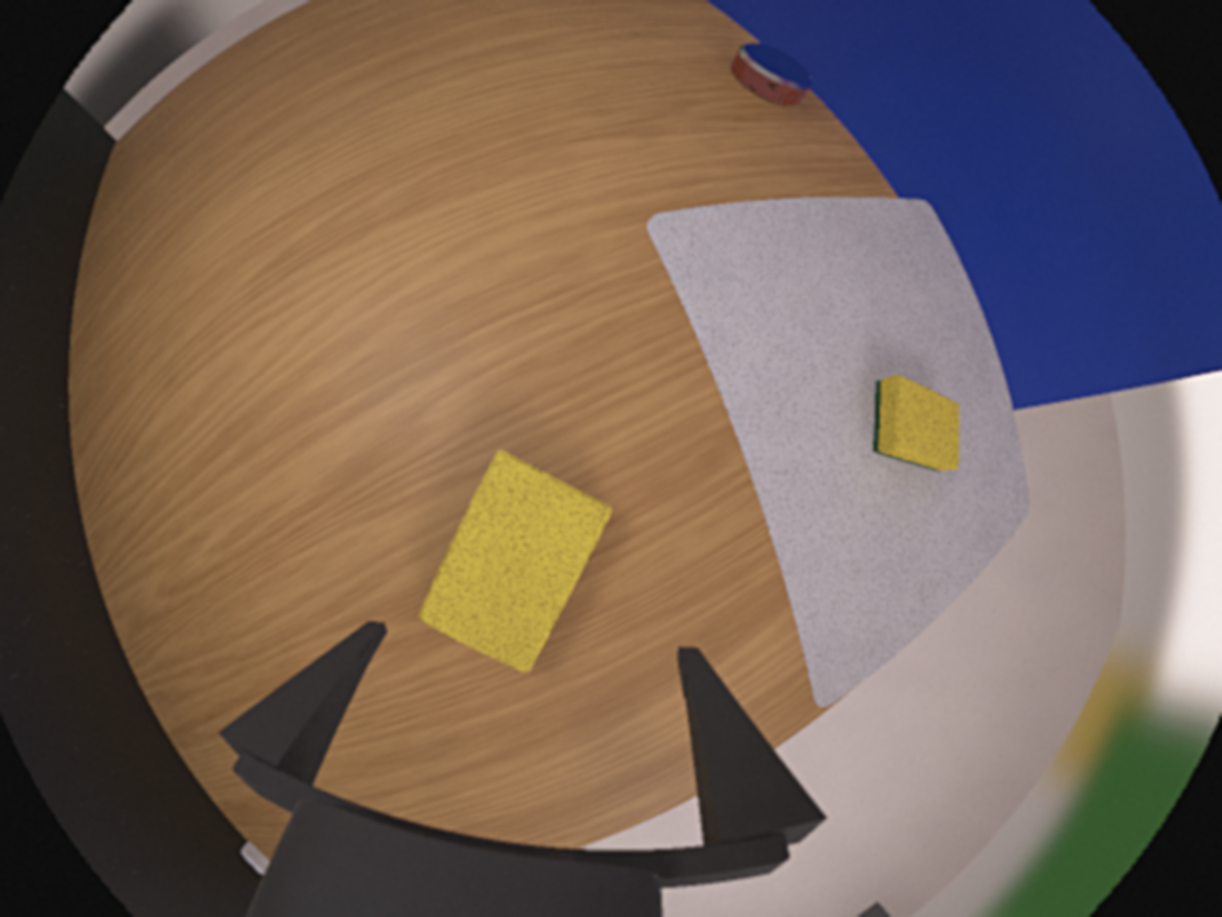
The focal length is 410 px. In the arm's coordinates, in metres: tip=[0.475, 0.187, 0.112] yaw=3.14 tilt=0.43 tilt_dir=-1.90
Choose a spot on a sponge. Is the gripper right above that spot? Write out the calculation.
Sponge: at (514, 562)
Going straight down, the gripper lands at: (534, 567)
Gap right in the picture ≈ -0.010 m
Gap up in the picture ≈ 0.003 m
Picture right, in the arm's axes = (cos(yaw), sin(yaw)) = (cos(3.14), sin(3.14)) = (-1.000, 0.002)
Picture up, in the arm's axes = (-sin(yaw), cos(yaw)) = (-0.002, -1.000)
Move = gap right * picture right + gap up * picture up = -0.010 * (-1.000, 0.002) + 0.003 * (-0.002, -1.000) = (0.010, -0.003) m
New position = tip + move = (0.475, 0.187) + (0.010, -0.003) = (0.485, 0.184) m
Length of the move = sqrt(0.010^2 + (-0.003)^2) = 0.010 m
Lined up (within 0.02 m)? 0.010 < 0.02, so yes
